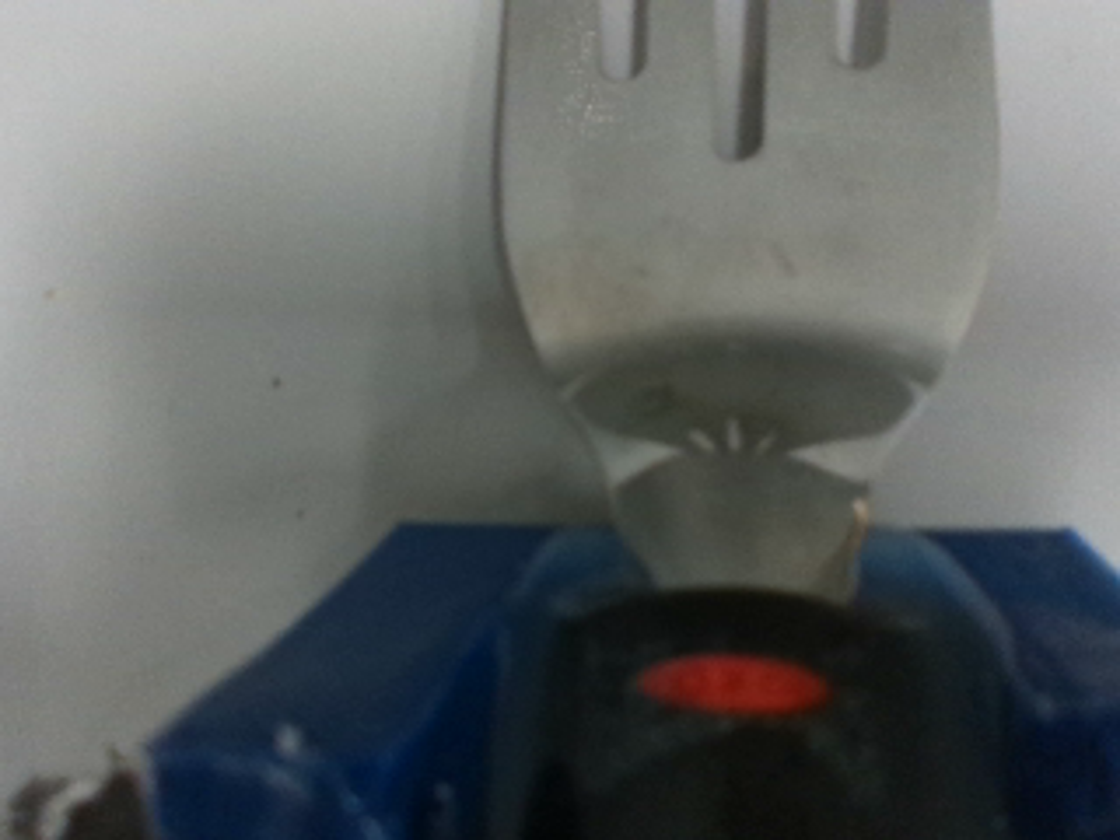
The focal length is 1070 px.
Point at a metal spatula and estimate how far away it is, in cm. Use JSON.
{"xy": [747, 183], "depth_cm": 8.8}
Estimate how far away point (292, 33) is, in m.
0.105
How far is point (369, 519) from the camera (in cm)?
9.6
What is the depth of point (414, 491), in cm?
9.6
